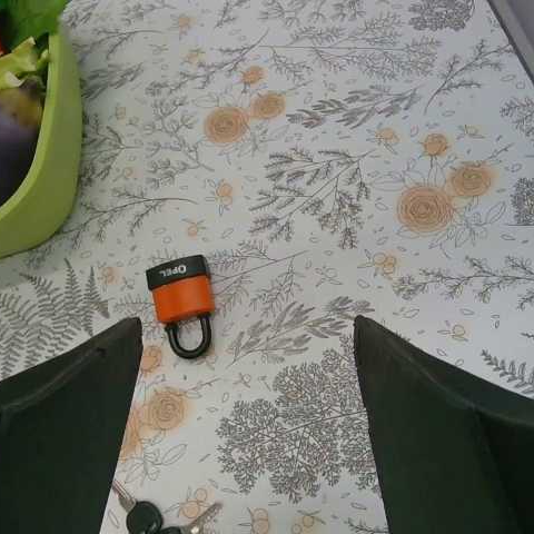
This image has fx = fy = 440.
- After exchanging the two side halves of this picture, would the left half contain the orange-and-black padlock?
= no
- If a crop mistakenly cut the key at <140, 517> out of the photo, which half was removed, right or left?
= left
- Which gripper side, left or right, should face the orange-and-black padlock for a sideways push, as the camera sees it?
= left
